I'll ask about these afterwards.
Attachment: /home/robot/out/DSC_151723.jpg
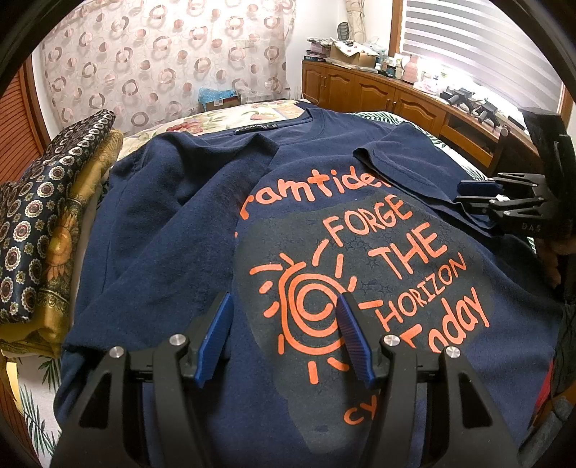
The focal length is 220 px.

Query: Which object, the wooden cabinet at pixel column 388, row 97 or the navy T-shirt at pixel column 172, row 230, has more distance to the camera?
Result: The wooden cabinet is further.
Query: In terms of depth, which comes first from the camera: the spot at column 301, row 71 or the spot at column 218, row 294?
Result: The spot at column 218, row 294, I think.
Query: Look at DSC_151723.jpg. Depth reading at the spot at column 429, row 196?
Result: Looks like 18 cm.
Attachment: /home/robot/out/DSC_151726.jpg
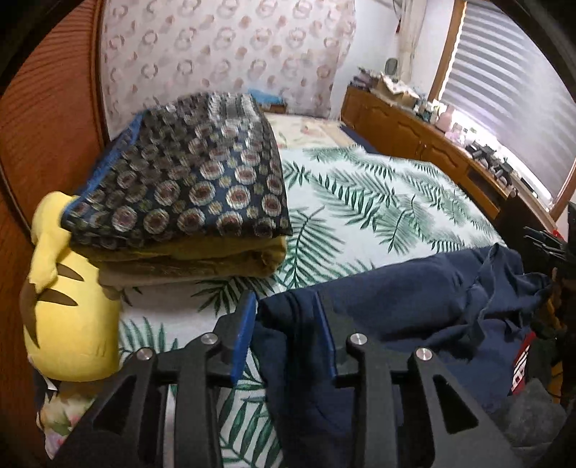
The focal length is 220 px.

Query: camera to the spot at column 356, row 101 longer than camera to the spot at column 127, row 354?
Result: Yes.
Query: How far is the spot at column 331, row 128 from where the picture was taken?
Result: 133 cm or so.
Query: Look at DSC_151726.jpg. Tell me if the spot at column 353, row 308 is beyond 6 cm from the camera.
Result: Yes.
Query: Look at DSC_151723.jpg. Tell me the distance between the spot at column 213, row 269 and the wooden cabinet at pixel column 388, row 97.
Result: About 155 cm, straight-line.
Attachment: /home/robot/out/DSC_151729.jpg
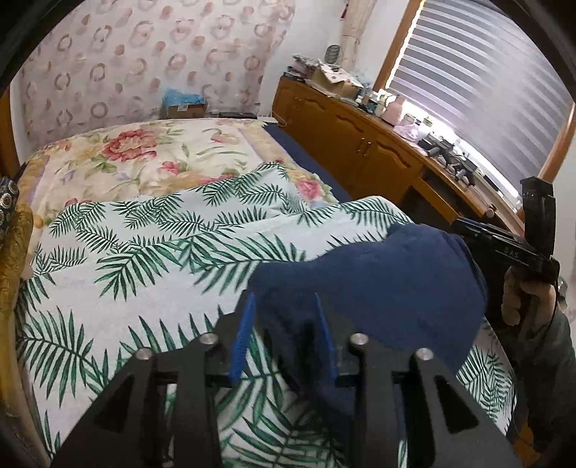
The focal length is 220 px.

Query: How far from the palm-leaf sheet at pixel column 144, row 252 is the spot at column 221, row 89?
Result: It comes to 185 cm.
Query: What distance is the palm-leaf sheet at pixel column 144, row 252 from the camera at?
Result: The depth is 17 cm.
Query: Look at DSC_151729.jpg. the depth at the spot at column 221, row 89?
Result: Somewhere near 148 cm.
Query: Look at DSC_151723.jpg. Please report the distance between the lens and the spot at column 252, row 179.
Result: It's roughly 17 cm from the lens.
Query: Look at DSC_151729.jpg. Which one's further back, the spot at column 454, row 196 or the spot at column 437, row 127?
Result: The more distant is the spot at column 437, row 127.
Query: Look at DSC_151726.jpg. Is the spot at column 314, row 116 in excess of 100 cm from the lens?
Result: Yes.
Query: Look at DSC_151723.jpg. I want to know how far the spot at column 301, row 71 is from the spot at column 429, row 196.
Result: Looks like 225 cm.
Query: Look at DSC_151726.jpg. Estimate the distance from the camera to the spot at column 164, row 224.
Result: I'd estimate 12 cm.
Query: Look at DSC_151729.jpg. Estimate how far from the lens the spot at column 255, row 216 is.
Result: I'd say 50 cm.
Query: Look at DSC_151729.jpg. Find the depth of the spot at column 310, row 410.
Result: Its depth is about 12 cm.
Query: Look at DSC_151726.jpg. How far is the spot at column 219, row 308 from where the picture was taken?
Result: I'd say 17 cm.
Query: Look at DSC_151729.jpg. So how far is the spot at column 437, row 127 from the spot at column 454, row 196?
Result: roughly 65 cm
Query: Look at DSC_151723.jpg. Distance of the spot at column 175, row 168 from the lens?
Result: Somewhere near 16 cm.
